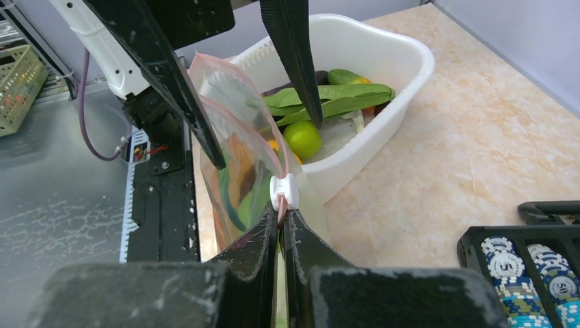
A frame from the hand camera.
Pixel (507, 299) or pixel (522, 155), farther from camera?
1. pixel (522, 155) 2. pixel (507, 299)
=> 1
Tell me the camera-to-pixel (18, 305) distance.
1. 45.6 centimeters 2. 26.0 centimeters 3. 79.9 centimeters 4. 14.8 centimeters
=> 1
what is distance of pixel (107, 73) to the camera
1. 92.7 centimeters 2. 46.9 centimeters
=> 2
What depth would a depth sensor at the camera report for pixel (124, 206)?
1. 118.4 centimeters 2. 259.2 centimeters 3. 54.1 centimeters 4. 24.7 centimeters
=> 3
